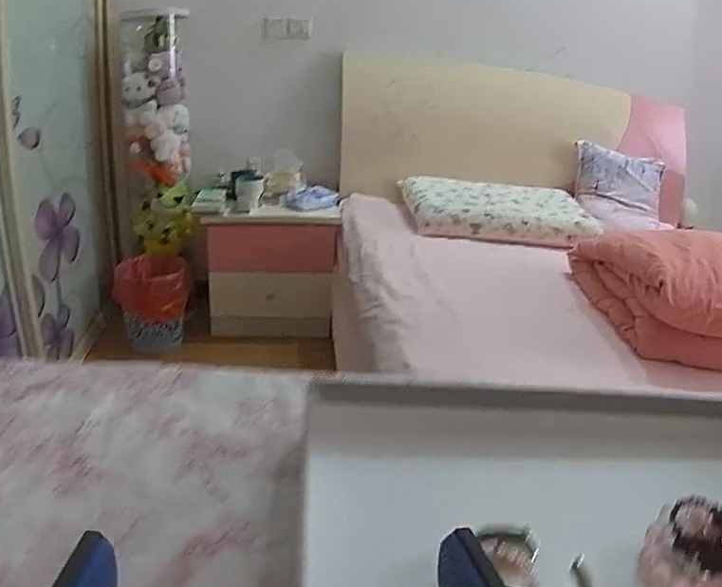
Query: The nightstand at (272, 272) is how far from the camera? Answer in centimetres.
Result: Its depth is about 199.9 centimetres.
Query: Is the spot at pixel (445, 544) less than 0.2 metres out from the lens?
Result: yep
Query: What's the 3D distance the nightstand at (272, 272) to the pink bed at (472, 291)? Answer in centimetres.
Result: They're about 79.7 centimetres apart.
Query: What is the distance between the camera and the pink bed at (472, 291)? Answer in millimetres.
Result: Estimated at 1457 millimetres.
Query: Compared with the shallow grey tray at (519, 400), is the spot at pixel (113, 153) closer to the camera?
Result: nope
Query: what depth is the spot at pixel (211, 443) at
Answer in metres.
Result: Roughly 0.321 metres from the viewpoint.
